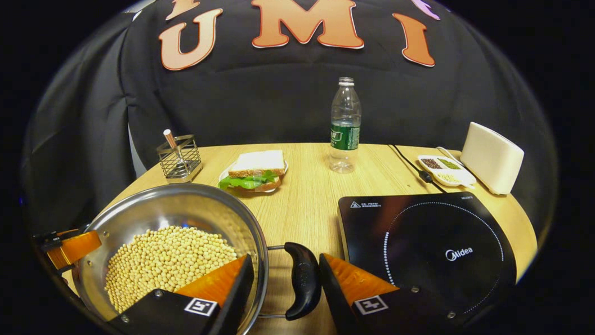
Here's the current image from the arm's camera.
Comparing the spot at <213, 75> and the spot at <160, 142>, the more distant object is the spot at <160, 142>.
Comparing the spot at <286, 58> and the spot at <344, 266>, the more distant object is the spot at <286, 58>.
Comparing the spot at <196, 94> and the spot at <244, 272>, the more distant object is the spot at <196, 94>.
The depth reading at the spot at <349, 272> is 99 mm.
